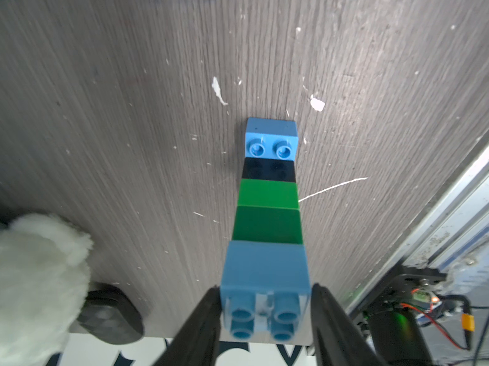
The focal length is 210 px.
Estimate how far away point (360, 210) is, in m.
0.189
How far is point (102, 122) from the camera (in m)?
0.142
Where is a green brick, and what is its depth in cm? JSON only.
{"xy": [270, 193], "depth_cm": 11.2}
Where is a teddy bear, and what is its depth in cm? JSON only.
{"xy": [23, 269], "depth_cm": 17.9}
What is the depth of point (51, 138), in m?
0.151
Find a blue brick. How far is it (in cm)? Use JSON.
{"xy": [272, 136], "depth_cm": 12.3}
